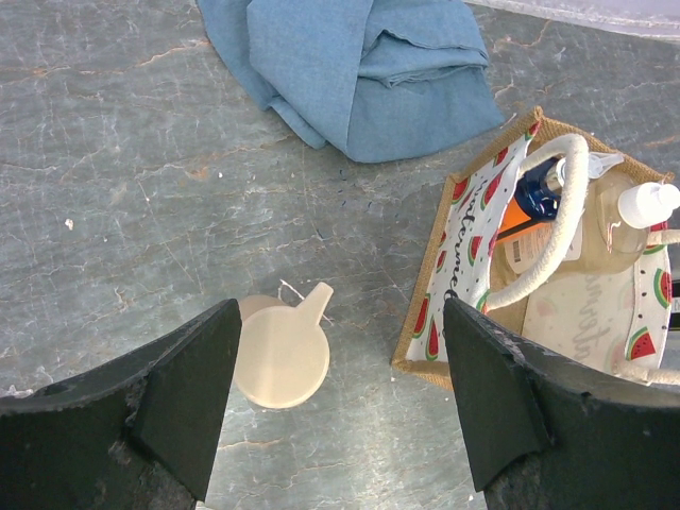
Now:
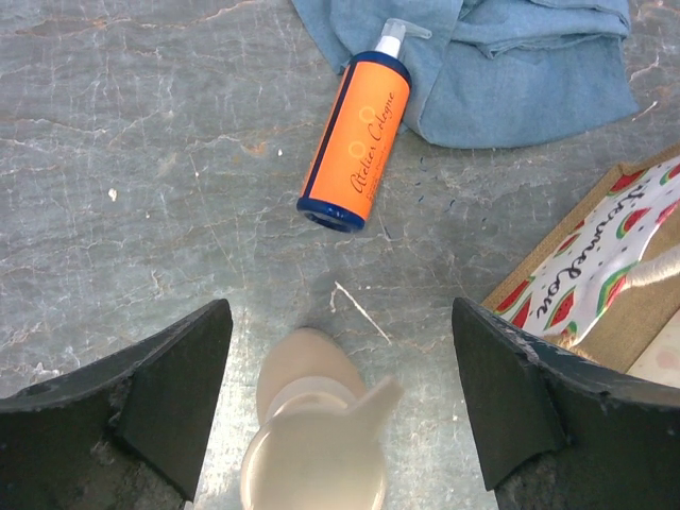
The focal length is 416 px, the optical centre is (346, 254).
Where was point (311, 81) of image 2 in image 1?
[241, 113]
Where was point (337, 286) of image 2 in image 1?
[282, 282]
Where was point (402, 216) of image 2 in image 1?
[330, 219]
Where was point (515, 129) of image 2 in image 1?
[412, 141]
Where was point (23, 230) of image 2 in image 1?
out of view
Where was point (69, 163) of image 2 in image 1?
[23, 199]
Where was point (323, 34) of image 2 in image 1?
[247, 73]
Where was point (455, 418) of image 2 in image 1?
[392, 379]
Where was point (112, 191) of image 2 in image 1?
[68, 221]
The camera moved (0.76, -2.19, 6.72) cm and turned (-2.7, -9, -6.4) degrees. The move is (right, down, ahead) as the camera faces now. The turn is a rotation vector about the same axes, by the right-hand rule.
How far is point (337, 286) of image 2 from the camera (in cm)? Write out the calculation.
Same point in image 1: (282, 282)
Lens distortion: small
Corrected for the turn = (282, 282) rotated by (2.7, 9, 6.4) degrees = (346, 259)
Disparity in y = 259 - 286 = -27 px
Pixels from centre = 259 - 254 = 5 px
Depth = (focal length * move down - pixels from centre * move ahead) / disparity = (416 * (-2.19) - 5 * 6.72) / (-27) = (-911.04 - 33.6) / (-27) = -944.64 / (-27) = 35.0 cm
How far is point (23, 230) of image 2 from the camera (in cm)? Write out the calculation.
Same point in image 1: out of view, so can't triangulate
Depth ~ 33.6 cm
